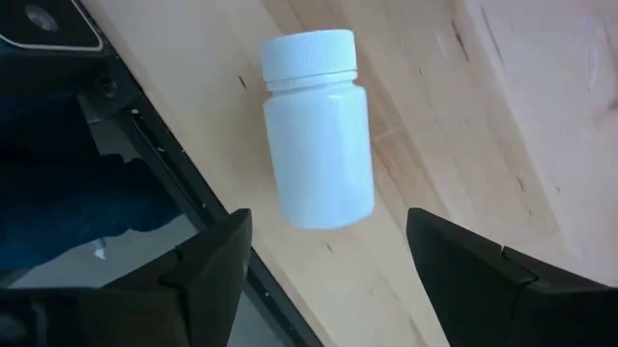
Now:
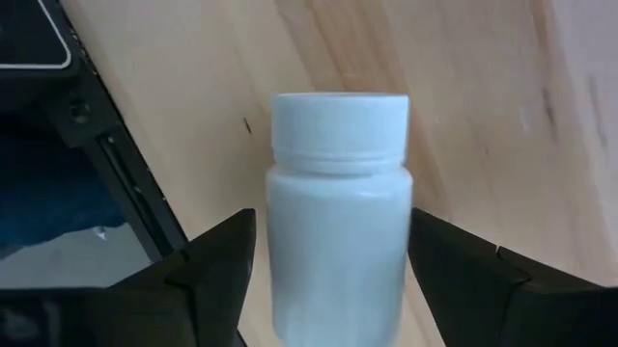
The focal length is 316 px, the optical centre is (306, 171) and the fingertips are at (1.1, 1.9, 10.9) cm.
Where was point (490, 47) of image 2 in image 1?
out of view
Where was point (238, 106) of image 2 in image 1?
[232, 67]
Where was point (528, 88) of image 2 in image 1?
[438, 19]
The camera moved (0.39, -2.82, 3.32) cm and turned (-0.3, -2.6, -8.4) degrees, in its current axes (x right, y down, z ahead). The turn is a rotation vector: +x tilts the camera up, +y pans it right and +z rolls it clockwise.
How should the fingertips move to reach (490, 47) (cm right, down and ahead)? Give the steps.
Same point in image 1: out of view, so can't triangulate
Depth ≈ 9.1 cm
Right of the camera = (x - centre x) × depth / focal length = (490 - 306) × 9.1 / 316 = 5.3 cm
Down from the camera = (y - centre y) × depth / focal length = (47 - 171) × 9.1 / 316 = -3.6 cm
Offset = (right, down, depth) - fingertips = (5.3, -3.6, 9.1) - (1.1, 1.9, 10.9) = (4.2, -5.5, -1.8) cm
Between the fingers? no
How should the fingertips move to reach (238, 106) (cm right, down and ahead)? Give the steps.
Same point in image 1: (232, 67)
Lens distortion: small
Without the rotation = (232, 67) rotated by (0.3, 2.6, 8.4) degrees = (263, 57)
Disparity in y = 57 - 106 = -49 px
Pixels from centre = 57 - 171 = -114 px
Depth = (focal length × move down - pixels from centre × move ahead) / disparity = (316 × (-2.82) - (-114) × 3.32) / (-49) = (-891.12 - (-378.48)) / (-49) = -512.64 / (-49) = 10.5 cm
Right of the camera = (x - centre x) × depth / focal length = (238 - 306) × 10.5 / 316 = -2.3 cm
Down from the camera = (y - centre y) × depth / focal length = (106 - 171) × 10.5 / 316 = -2.2 cm
Offset = (right, down, depth) - fingertips = (-2.3, -2.2, 10.5) - (1.1, 1.9, 10.9) = (-3.4, -4.1, -0.4) cm
Between the fingers? no
